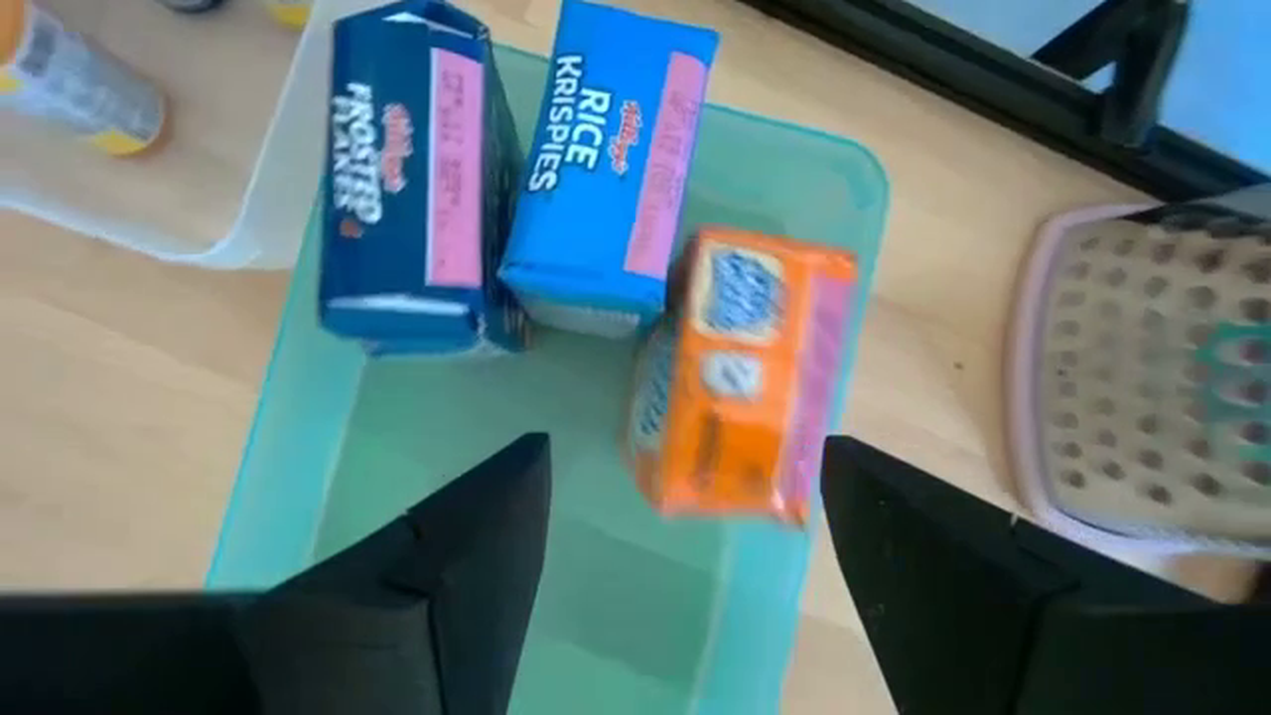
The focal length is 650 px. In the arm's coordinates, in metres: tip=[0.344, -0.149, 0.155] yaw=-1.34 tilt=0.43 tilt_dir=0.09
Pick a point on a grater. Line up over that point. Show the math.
Grater: pixel (1152, 378)
Where the gripper would land: (665, 444)
Gap right in the image ≈ 0.190 m
Gap up in the image ≈ 0.019 m
Image right, in the arm's axes = (cos(yaw), sin(yaw)) = (cos(-1.34), sin(-1.34)) = (0.229, -0.973)
Image up, in the arm's axes = (-sin(yaw), cos(yaw)) = (0.973, 0.229)
Move = gap right * image right + gap up * image up = 0.190 * (0.229, -0.973) + 0.019 * (0.973, 0.229) = (0.062, -0.181) m
Goal = tip + move = (0.344, -0.149) + (0.062, -0.181) = (0.406, -0.330) m
Distance to move = sqrt(0.062^2 + (-0.181)^2) = 0.191 m
Lined up already (within 0.02 m)? 0.191 >= 0.02, so no
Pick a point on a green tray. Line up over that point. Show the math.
Green tray: pixel (598, 598)
Where the gripper would land: (665, 444)
Gap right in the image ≈ -0.014 m
Gap up in the image ≈ -0.074 m
Image right, in the arm's axes = (cos(yaw), sin(yaw)) = (cos(-1.34), sin(-1.34)) = (0.229, -0.973)
Image up, in the arm's axes = (-sin(yaw), cos(yaw)) = (0.973, 0.229)
Move = gap right * image right + gap up * image up = -0.014 * (0.229, -0.973) + (-0.074) * (0.973, 0.229) = (-0.075, -0.003) m
Goal = tip + move = (0.344, -0.149) + (-0.075, -0.003) = (0.269, -0.152) m
Distance to move = sqrt((-0.075)^2 + (-0.003)^2) = 0.075 m
Lined up already (within 0.02 m)? 0.075 >= 0.02, so no
